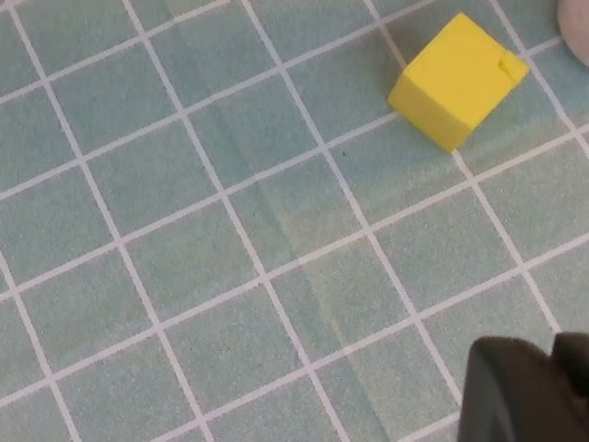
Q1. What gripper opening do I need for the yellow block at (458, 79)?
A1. 4.7 cm.

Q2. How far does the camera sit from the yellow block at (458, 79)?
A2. 36.7 cm.

